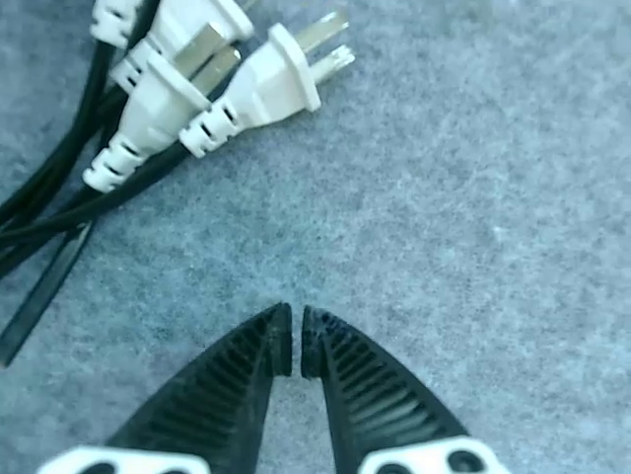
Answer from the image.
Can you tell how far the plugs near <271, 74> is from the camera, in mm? 110 mm.
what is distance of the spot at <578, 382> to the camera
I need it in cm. 13.4 cm.
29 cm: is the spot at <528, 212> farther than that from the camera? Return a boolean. False
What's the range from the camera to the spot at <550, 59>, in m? 0.132 m.
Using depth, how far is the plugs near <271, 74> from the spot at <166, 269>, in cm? 6.2 cm.
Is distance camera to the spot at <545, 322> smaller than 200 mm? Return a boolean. True
